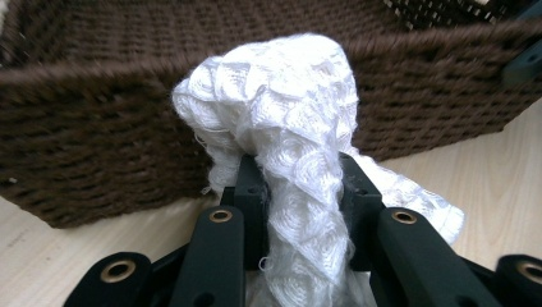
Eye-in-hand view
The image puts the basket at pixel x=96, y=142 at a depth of 124 millimeters.
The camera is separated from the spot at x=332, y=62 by 84 millimeters.
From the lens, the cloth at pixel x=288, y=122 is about 77 millimeters away.
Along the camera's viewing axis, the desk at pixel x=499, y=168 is 239 millimeters out.
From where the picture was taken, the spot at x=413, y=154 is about 237 millimeters away.
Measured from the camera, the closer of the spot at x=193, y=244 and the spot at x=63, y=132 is the spot at x=193, y=244.
